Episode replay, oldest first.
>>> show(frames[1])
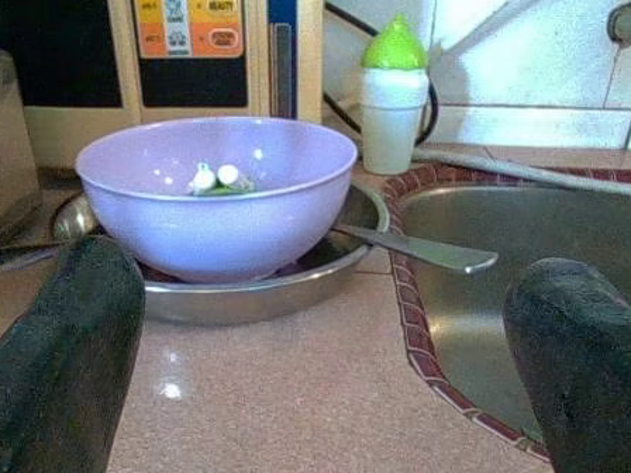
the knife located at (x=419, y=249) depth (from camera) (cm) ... 24.5
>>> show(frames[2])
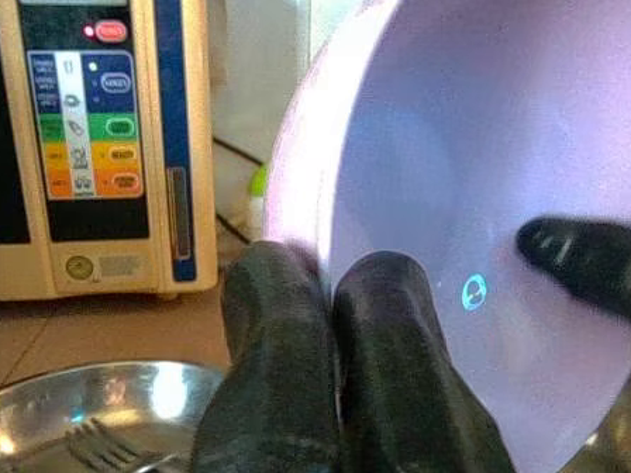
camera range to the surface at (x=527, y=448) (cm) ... 19.3
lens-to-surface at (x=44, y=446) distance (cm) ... 27.1
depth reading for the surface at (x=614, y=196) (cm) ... 20.0
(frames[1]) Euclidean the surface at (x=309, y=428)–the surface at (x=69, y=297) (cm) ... 14.8
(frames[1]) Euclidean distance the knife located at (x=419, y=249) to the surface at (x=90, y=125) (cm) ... 26.3
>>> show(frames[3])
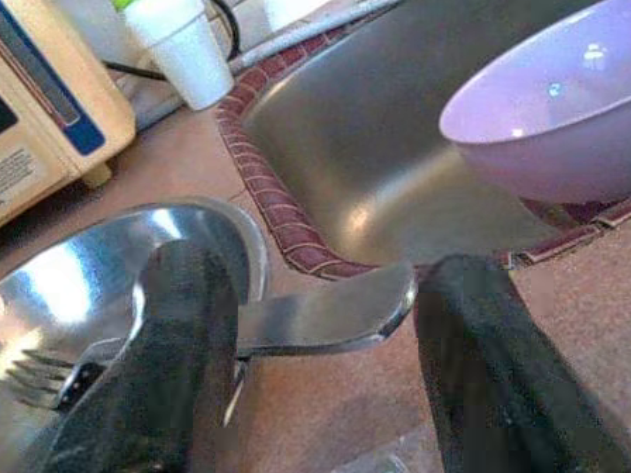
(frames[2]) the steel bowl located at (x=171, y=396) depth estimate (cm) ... 30.2
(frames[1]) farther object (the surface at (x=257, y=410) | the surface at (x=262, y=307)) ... surface at (x=262, y=307)
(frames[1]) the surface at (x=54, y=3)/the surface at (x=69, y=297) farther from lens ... surface at (x=54, y=3)
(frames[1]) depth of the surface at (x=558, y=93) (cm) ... 54.6
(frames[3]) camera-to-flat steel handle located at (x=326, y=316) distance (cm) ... 10.9
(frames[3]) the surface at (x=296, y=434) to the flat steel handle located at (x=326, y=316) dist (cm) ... 4.4
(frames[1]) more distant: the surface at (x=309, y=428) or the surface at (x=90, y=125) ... surface at (x=90, y=125)
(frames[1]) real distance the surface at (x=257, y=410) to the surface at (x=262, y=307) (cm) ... 5.9
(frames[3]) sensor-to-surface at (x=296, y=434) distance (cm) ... 13.6
